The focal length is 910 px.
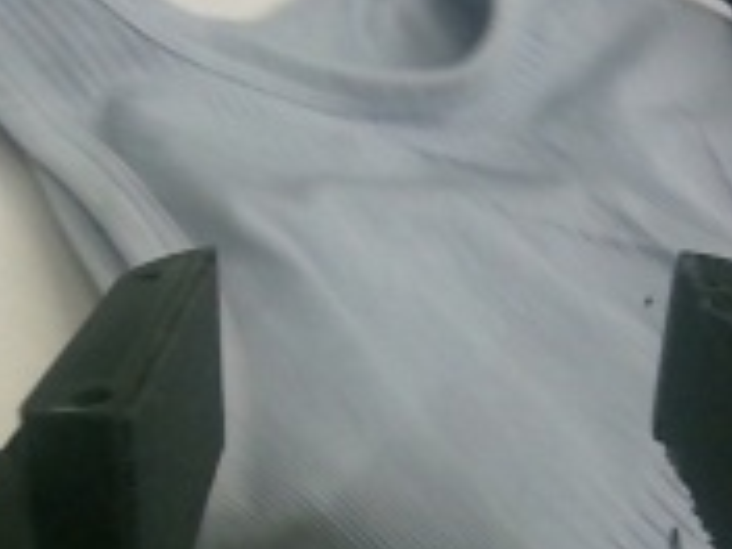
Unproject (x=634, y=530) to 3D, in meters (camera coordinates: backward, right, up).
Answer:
(-0.190, 0.057, -0.054)

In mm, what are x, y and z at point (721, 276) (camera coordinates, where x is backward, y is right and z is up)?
(-98, 38, 0)

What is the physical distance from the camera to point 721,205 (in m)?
0.273

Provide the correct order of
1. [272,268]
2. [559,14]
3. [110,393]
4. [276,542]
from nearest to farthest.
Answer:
[110,393] < [276,542] < [272,268] < [559,14]

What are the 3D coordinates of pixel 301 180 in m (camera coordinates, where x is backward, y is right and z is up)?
(-0.236, -0.017, 0.024)

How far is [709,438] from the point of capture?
0.093 metres

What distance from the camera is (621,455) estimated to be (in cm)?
20.3

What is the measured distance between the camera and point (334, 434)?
0.187 meters

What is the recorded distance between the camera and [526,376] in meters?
0.212

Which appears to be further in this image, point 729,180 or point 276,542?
point 729,180

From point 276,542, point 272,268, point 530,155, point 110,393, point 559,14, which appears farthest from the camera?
point 559,14

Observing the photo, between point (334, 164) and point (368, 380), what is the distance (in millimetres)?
75

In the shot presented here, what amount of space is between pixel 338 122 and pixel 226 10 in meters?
0.082

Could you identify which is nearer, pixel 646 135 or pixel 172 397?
pixel 172 397

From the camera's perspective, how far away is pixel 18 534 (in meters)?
0.063

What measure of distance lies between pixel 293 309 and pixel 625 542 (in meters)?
0.087

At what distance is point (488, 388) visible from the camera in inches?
8.09

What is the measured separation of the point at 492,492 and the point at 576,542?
1.9cm

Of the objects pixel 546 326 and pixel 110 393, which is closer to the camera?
pixel 110 393

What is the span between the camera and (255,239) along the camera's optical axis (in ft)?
0.700

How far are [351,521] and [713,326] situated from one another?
0.102 metres

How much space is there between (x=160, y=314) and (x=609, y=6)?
0.265m

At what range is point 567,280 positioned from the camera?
23.9 centimetres
